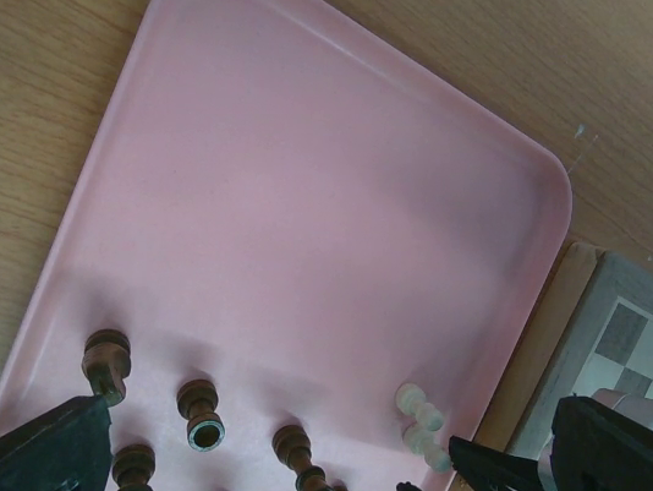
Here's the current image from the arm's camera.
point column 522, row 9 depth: 23 centimetres.
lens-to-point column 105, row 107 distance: 17 centimetres.
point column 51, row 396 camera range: 18 centimetres.
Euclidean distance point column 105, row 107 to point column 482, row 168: 17 centimetres.
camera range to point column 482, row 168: 24 centimetres.
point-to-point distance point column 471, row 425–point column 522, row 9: 21 centimetres.
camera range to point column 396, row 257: 23 centimetres.
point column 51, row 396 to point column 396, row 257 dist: 16 centimetres.
